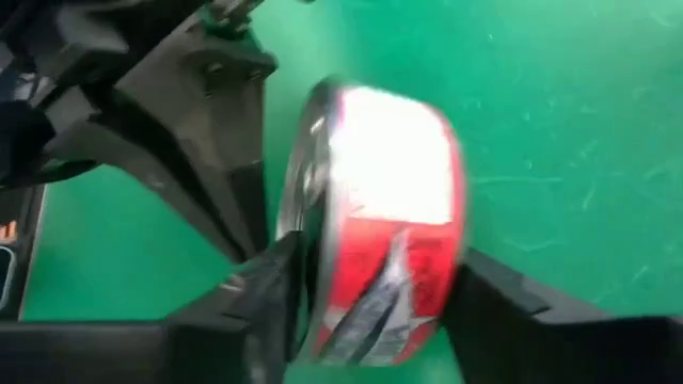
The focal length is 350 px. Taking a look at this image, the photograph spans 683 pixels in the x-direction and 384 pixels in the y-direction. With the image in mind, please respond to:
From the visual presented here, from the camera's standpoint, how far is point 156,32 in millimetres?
114

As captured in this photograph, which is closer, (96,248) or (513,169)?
(513,169)

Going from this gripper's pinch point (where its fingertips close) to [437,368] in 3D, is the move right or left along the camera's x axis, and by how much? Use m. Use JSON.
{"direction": "right", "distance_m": 0.024}

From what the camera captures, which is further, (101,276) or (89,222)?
(89,222)

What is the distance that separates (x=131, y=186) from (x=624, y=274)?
0.853 ft

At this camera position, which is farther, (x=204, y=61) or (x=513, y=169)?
(x=513, y=169)

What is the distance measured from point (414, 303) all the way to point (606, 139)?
0.11 meters

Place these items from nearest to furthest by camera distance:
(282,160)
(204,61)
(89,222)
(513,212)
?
(204,61) < (513,212) < (282,160) < (89,222)

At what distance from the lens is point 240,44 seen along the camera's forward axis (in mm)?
127

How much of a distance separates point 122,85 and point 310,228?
0.07m

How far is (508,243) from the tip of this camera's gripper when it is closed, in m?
0.06

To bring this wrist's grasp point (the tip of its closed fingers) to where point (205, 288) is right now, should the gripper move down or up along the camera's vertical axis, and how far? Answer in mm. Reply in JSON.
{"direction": "down", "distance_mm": 31}

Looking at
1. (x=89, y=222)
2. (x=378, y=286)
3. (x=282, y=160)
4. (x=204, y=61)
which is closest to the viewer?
(x=378, y=286)

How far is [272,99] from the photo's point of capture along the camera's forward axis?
21.8 cm

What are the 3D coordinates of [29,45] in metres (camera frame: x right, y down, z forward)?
(-0.100, -0.046, 0.111)

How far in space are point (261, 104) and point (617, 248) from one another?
0.14 meters

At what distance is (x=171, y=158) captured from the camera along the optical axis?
0.12m

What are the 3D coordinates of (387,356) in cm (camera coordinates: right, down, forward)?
(1.3, 4.5, 9.4)

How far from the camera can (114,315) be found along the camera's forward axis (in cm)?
18.3

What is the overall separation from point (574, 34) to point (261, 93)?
15.0 cm

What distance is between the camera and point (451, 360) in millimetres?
122

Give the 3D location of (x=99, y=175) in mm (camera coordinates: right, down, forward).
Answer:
(-171, -10, 245)

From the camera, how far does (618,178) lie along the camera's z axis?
0.426 ft

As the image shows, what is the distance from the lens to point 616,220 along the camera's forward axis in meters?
0.12

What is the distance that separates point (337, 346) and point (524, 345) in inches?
1.75

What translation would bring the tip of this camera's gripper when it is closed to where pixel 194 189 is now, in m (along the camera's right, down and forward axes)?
(-0.063, -0.018, 0.017)

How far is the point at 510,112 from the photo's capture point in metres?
0.16
